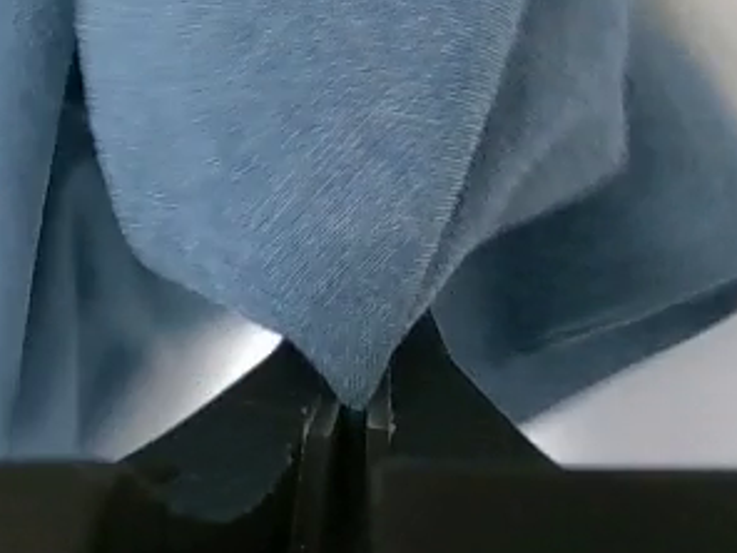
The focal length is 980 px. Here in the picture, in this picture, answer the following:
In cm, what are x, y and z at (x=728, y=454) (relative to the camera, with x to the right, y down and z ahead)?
(8.3, 4.1, 22.7)

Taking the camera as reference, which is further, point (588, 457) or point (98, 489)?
point (588, 457)

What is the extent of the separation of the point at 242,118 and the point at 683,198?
0.121 m

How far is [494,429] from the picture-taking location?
88 millimetres

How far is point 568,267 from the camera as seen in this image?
209mm

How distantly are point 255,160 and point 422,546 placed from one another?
8.9 centimetres

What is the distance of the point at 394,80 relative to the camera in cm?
11.5

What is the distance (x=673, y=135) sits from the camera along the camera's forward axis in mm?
207

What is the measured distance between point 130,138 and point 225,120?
15mm

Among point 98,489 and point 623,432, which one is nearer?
point 98,489

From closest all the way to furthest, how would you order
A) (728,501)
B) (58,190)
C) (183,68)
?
1. (728,501)
2. (183,68)
3. (58,190)

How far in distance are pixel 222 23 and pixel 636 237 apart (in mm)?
118

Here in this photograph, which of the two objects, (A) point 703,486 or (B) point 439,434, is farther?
(B) point 439,434

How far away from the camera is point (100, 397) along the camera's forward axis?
0.747 feet

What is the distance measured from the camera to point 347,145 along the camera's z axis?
115 millimetres

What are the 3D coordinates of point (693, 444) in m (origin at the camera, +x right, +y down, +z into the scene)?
(0.076, 0.039, 0.229)

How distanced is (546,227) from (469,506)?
179mm

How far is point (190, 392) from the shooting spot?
252 millimetres

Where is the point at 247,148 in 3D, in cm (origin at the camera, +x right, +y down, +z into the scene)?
(-1.5, -1.6, 11.8)

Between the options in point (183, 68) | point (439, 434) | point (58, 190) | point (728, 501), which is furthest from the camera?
point (58, 190)

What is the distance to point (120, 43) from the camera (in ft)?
0.410

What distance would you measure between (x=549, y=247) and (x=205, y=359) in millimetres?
93

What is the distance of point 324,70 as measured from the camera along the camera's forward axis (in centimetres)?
11.6
